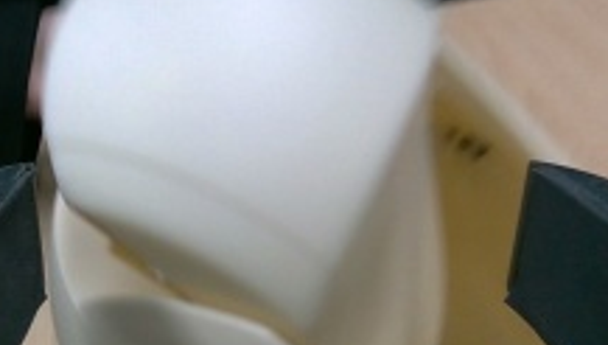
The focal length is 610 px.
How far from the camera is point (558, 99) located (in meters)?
0.45

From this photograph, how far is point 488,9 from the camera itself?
562 millimetres

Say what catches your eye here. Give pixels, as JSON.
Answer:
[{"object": "lid", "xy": [236, 116]}]

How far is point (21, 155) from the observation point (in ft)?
1.06

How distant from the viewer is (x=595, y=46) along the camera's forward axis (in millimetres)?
501

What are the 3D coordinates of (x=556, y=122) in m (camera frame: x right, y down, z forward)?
(0.167, -0.034, 0.432)

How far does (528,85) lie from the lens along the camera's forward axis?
0.47m

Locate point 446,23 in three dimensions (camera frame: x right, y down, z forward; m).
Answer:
(0.123, -0.131, 0.551)

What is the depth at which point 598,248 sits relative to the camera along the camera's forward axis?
8.5 cm

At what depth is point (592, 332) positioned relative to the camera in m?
0.09

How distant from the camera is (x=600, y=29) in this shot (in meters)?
0.52

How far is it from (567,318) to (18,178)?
8.3 cm
